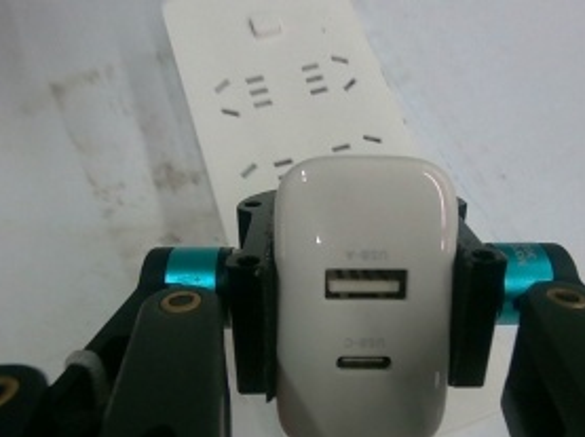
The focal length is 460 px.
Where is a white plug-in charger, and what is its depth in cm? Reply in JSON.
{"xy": [364, 216], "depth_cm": 9.1}
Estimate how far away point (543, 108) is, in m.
0.236
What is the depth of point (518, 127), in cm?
23.1
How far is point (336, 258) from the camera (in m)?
0.092
